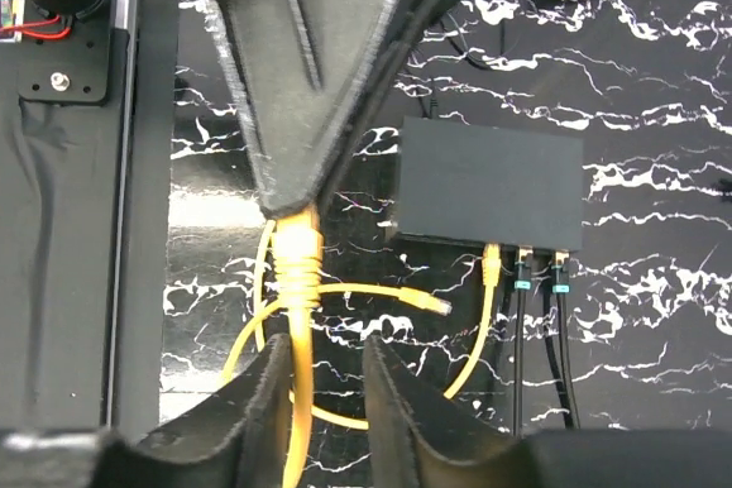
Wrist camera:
The physical length of the small black box at (x=474, y=185) comes to roughly 0.160 m.
The breadth of the small black box at (x=474, y=185) is about 0.101 m.
In this image, the depth of the small black box at (x=474, y=185) is roughly 0.411 m.
